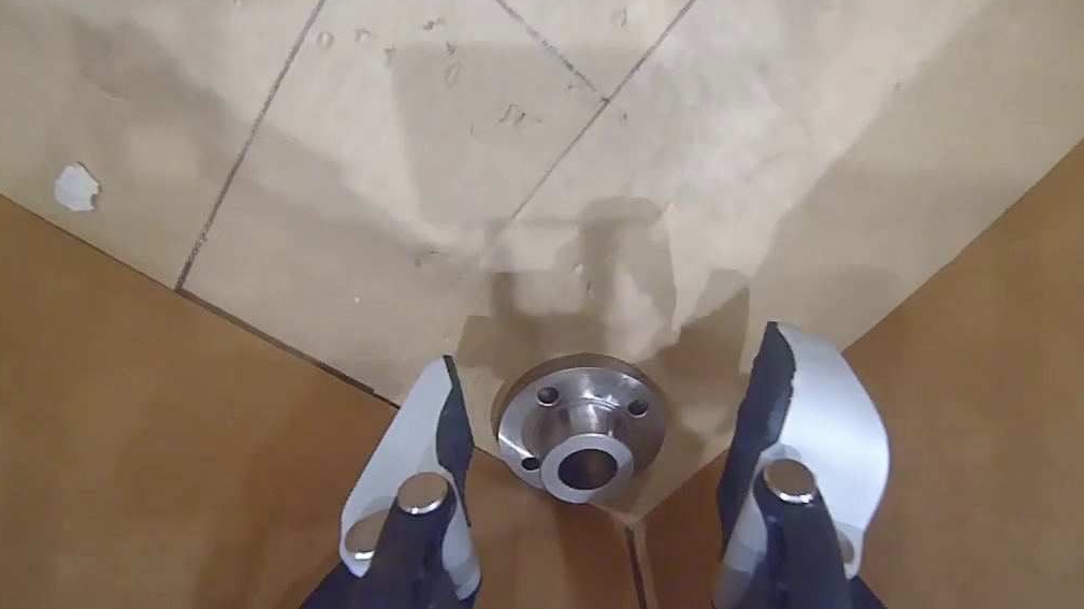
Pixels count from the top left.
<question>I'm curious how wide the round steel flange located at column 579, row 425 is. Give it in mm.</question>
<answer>roughly 54 mm</answer>
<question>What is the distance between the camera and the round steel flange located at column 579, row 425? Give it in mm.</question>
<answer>roughly 162 mm</answer>
